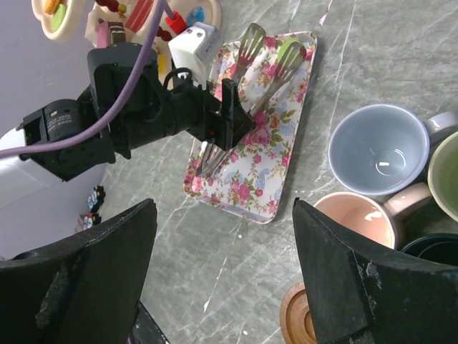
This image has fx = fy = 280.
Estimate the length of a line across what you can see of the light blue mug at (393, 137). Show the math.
Physical span ≈ 8.1 cm
Endpoints: (386, 194), (397, 106)
Span in the image = √((397 − 386)² + (194 − 106)²) = 89 px
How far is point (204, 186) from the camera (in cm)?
52.4
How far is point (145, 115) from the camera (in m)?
0.330
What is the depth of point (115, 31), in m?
0.489
